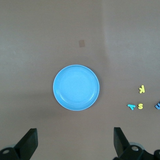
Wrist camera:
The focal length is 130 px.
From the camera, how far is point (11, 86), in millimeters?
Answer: 590mm.
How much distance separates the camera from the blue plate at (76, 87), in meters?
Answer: 0.568m.
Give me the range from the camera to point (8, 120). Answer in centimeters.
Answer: 60.7cm.
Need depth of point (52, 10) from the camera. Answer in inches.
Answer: 21.5in.
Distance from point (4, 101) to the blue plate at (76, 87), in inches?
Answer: 13.4in.
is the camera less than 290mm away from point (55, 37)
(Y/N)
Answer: N.
